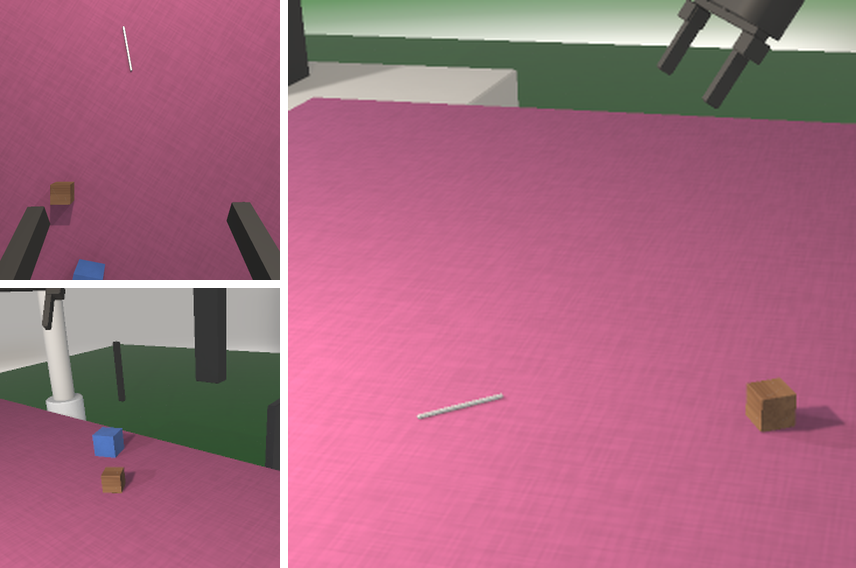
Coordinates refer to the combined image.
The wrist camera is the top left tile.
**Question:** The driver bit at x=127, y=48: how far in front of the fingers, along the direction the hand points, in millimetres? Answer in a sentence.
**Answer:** Looking down the gripper's axis, the fingertips are behind the driver bit at x=127, y=48 by 286 mm.

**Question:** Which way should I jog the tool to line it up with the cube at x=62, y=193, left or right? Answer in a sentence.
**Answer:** The cube at x=62, y=193 lies to the gripper's left.

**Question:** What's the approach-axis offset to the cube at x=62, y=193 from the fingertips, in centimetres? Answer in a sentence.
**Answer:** Moving straight along its axis, the tool tip reaches the level of the cube at x=62, y=193 after 14.7 cm.

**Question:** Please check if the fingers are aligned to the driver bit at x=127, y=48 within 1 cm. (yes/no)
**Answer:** no

